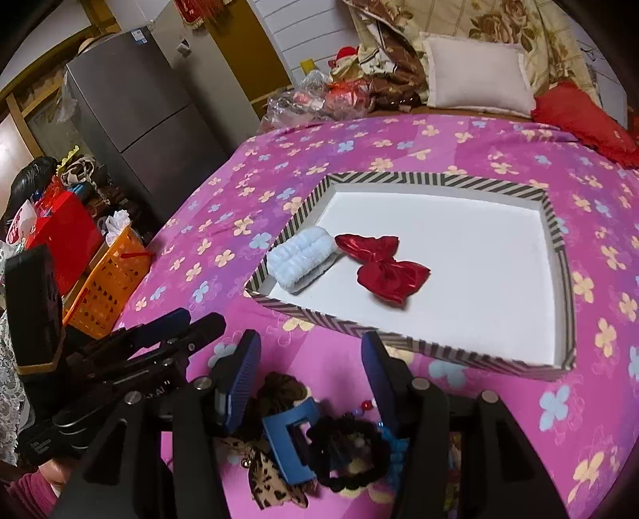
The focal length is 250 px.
[request] Tell me how far into the scene the point at (495, 367) sits, measured from the camera.
a. 27 centimeters
b. 14 centimeters
[reply] b. 14 centimeters
[request] In terms of distance from the camera, does the point at (128, 342) exceed the point at (254, 108)?
a. No
b. Yes
[reply] a. No
[request] The point at (395, 428) or the point at (417, 307): which one is nearer the camera?
a. the point at (417, 307)
b. the point at (395, 428)
[reply] b. the point at (395, 428)
[request] Would you say the point at (360, 96) or the point at (205, 290) is farther from the camera?
a. the point at (360, 96)
b. the point at (205, 290)
[reply] a. the point at (360, 96)
[request] Please compute the straight-line distance between the point at (417, 307) and the point at (395, 428).
a. 17 centimeters
b. 35 centimeters
c. 72 centimeters
[reply] a. 17 centimeters
